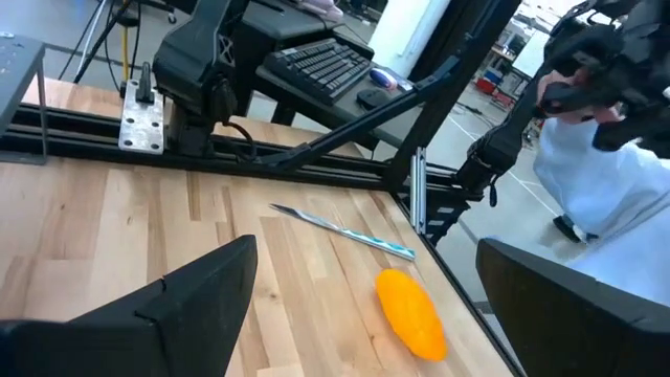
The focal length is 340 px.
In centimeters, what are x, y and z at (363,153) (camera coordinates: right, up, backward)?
(5.6, 8.3, -74.0)

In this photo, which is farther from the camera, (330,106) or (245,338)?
(330,106)

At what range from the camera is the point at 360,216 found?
55.0 cm

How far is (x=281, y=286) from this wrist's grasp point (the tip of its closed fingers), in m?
0.29

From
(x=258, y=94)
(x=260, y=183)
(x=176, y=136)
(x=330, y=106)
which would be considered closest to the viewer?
(x=176, y=136)

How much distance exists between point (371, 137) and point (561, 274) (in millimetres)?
662

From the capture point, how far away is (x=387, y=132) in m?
0.70

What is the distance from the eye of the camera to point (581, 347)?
0.222 ft

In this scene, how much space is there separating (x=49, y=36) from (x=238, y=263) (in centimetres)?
292.8

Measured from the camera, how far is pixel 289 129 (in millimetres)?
676

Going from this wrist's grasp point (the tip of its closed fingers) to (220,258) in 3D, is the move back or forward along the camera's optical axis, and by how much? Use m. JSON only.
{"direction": "back", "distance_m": 0.022}

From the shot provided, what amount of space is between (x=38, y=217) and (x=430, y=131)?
0.53 meters

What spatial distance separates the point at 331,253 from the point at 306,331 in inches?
4.87

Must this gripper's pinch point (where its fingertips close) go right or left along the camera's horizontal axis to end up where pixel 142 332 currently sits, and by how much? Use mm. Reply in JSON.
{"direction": "left", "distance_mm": 42}

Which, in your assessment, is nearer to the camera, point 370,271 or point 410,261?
point 370,271

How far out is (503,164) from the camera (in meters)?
0.72

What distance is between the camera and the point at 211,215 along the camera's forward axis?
0.42m

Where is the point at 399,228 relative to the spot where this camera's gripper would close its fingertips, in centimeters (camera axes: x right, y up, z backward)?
(9.3, -4.3, -46.1)

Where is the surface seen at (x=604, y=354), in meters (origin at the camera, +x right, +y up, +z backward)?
(0.050, -0.030, -0.063)

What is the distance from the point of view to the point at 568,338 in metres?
0.07

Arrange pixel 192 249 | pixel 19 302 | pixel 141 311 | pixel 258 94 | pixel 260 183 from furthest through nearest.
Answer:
pixel 258 94 → pixel 260 183 → pixel 192 249 → pixel 19 302 → pixel 141 311

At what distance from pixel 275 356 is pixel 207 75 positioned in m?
0.30

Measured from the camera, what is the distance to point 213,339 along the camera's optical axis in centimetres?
7.8

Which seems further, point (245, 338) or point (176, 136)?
point (176, 136)

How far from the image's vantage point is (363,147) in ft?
2.49

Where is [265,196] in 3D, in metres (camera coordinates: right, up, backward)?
(-0.105, -0.007, -0.489)

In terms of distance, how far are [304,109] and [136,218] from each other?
1.362 feet
